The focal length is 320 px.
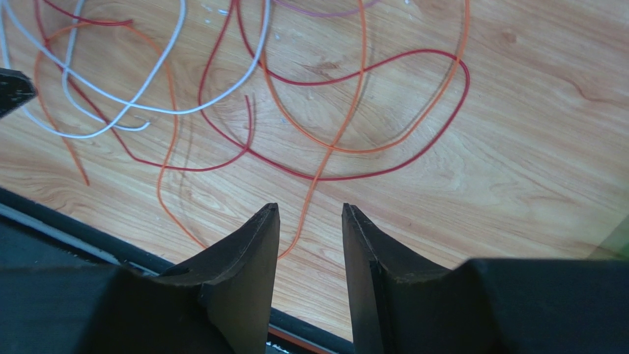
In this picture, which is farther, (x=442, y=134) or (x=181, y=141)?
(x=181, y=141)

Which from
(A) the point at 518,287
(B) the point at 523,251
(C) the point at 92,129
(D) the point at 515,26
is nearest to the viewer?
(A) the point at 518,287

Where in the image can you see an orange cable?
(324,162)

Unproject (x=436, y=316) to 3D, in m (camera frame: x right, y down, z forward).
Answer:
(0.018, 0.020, 0.045)

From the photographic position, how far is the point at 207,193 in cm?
25.4

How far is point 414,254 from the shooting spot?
8.7cm

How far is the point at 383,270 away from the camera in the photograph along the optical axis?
0.072m

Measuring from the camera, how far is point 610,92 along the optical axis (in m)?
0.187

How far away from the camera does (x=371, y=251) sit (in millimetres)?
88

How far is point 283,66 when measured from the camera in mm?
212

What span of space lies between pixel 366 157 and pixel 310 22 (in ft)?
0.315

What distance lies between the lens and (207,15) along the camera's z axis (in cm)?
20.9

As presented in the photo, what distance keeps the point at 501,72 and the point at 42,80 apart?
0.331 m

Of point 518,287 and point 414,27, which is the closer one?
point 518,287

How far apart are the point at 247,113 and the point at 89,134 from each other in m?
0.137

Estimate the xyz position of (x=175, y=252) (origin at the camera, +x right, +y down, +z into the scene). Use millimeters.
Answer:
(-120, 68, 279)

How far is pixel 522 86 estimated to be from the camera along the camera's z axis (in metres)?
0.193

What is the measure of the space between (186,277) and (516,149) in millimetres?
216
